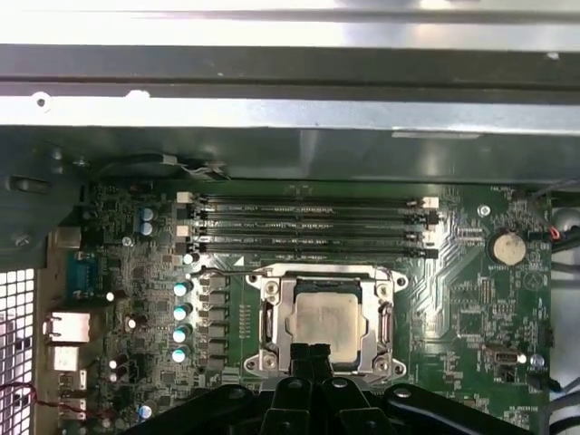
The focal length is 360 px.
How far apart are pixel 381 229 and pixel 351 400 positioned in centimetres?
13.8

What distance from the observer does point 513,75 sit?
80 millimetres

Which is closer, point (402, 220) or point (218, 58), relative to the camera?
point (218, 58)

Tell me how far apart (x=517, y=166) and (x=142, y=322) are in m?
0.23

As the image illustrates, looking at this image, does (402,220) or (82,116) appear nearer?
(82,116)

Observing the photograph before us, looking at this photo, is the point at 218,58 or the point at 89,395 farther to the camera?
the point at 89,395

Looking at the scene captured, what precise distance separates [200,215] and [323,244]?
79 mm

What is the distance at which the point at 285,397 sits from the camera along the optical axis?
0.345ft

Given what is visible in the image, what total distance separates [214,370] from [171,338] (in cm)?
3.4

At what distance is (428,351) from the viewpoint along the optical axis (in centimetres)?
22.7

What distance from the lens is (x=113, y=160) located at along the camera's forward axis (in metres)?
0.17

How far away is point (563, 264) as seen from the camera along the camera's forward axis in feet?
0.79

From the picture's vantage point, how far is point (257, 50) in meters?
0.08

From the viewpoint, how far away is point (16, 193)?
14.8 centimetres

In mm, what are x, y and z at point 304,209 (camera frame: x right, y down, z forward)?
(11, -7, 229)

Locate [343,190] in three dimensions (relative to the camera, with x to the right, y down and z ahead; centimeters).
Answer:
(3.5, -2.0, 22.8)

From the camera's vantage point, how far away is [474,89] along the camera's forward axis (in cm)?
8.1

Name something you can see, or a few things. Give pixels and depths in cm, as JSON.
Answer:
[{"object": "green motherboard", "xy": [470, 298], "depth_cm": 22.7}, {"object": "small flat square cpu", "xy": [324, 318], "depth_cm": 22.0}, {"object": "thin dark-grey steel cpu cover", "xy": [285, 308], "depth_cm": 22.1}]
